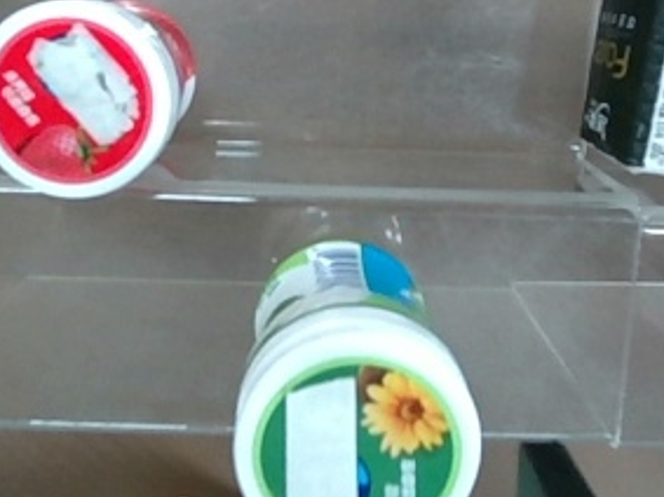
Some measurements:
From a fixed spot the same distance from both, which of the white lid at pixel (106, 22) or the sunflower at pixel (404, 416) would need less zoom to fill the frame?
(A) the white lid (B) the sunflower
Answer: A
The white lid at pixel (106, 22) is smaller than the sunflower at pixel (404, 416) in real life: false or true?
(A) true (B) false
Answer: B
After a horizontal mirror of the image, is the white lid at pixel (106, 22) found to the left or right of the sunflower at pixel (404, 416)?
(A) left (B) right
Answer: B
In a frame centered on the white lid at pixel (106, 22) with image x pointing right, is the x coordinate of the sunflower at pixel (404, 416) negative or positive?
(A) negative (B) positive
Answer: B
